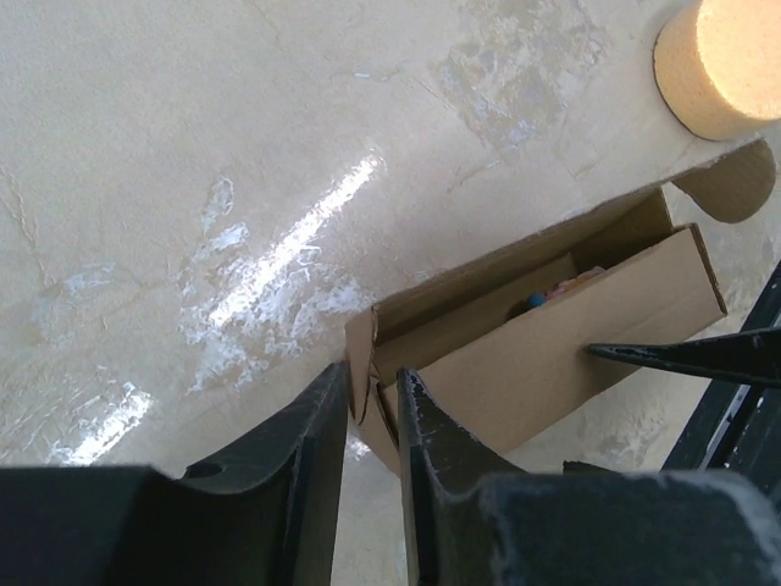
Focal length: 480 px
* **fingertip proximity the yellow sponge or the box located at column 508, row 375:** box
